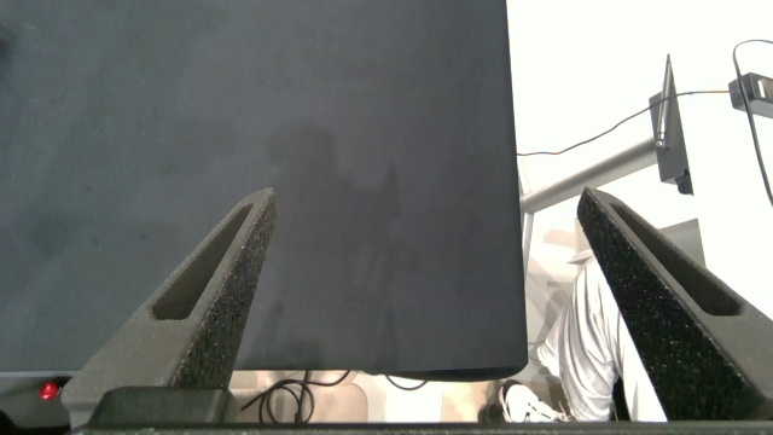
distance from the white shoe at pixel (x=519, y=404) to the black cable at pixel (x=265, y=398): 679 mm
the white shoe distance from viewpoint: 1065 mm
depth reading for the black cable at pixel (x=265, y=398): 997 mm
